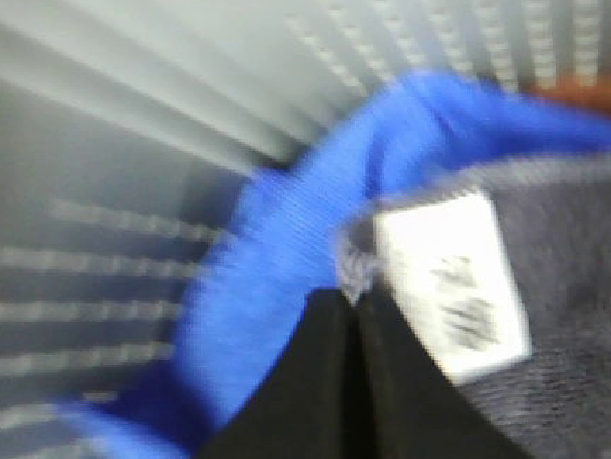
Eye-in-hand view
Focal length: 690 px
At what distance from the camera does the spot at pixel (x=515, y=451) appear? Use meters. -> 0.073 m.
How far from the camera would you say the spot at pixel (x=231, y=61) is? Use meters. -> 0.163 m.
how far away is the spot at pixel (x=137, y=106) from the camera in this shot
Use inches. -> 6.2 in.
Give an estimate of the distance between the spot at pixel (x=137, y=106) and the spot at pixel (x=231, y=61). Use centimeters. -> 2.4 cm.
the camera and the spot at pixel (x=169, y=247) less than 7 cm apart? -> No.
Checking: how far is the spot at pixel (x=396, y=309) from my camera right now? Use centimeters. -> 10.9 cm.
